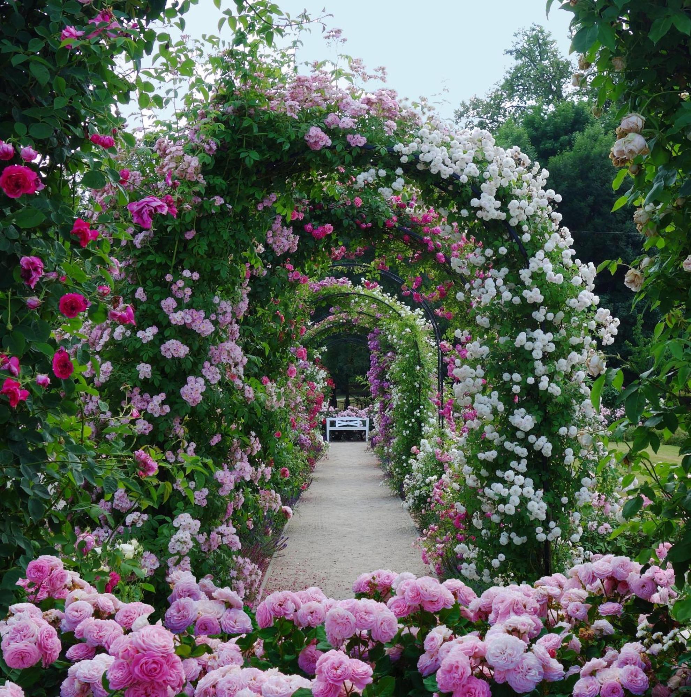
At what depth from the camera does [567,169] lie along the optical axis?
18000 mm

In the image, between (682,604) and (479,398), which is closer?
(682,604)

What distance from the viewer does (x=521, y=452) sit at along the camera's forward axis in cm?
407

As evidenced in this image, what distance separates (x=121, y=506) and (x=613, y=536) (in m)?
2.46

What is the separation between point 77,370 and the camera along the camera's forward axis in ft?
6.20

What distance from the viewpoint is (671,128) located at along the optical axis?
1538mm

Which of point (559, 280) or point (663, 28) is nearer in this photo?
point (663, 28)

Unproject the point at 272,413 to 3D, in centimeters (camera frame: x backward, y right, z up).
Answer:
(-465, -48, -43)

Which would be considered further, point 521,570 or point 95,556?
point 521,570

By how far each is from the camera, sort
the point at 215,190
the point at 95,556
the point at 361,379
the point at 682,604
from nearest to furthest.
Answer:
the point at 682,604 < the point at 95,556 < the point at 215,190 < the point at 361,379

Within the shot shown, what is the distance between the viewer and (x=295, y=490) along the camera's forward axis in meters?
8.25

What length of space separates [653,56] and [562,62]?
83.5 feet

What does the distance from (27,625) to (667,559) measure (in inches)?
57.6

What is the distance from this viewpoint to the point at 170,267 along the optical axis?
380 centimetres

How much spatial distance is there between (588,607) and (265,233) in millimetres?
3141

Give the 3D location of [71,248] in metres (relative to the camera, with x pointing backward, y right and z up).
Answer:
(-1.83, -0.72, 0.26)

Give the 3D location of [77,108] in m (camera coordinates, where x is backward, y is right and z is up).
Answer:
(-1.79, -0.68, 0.61)

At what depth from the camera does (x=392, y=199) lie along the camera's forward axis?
5.55 meters

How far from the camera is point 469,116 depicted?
26219 mm

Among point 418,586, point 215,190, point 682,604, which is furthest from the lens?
point 215,190

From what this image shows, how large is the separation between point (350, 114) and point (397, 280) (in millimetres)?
4185

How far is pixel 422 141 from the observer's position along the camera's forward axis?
4.13 m

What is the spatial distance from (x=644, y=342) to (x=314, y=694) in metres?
13.2
